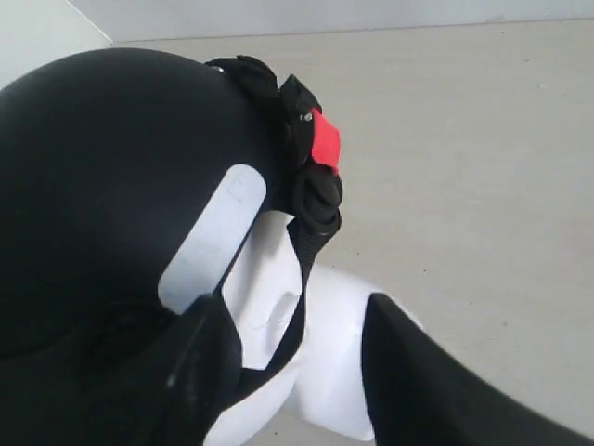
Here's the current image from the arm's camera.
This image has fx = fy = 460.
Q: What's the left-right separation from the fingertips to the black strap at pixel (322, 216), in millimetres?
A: 14 right
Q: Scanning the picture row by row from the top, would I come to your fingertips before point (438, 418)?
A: yes
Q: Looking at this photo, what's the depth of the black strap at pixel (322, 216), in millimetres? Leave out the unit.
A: 207
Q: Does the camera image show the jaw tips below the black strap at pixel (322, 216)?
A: yes
